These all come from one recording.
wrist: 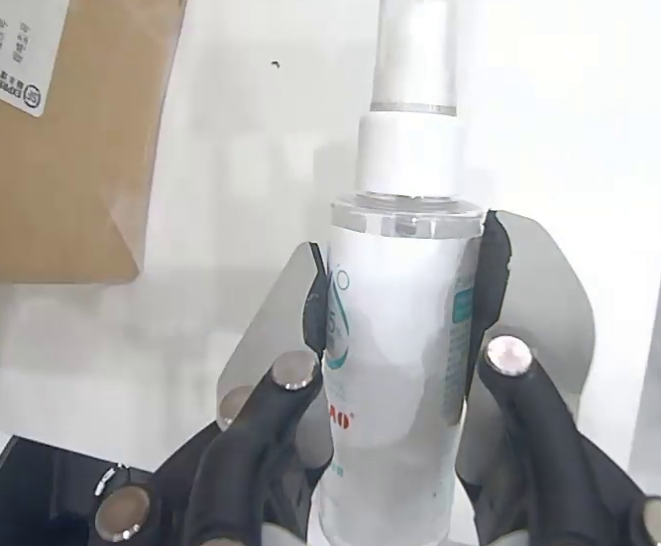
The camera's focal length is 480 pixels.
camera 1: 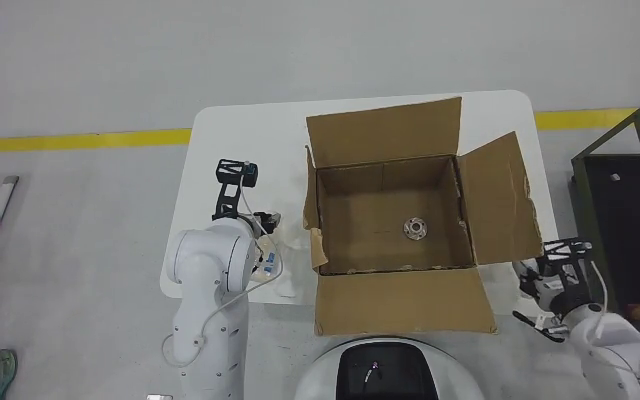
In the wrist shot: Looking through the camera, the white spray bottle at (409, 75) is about 108 mm away.
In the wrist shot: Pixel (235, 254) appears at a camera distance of 229 mm.
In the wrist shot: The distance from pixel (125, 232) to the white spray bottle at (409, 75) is 160 mm.
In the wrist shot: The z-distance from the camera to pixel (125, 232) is 224 mm.
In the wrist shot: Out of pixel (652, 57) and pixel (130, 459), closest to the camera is pixel (652, 57).
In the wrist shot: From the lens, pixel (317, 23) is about 224 mm away.
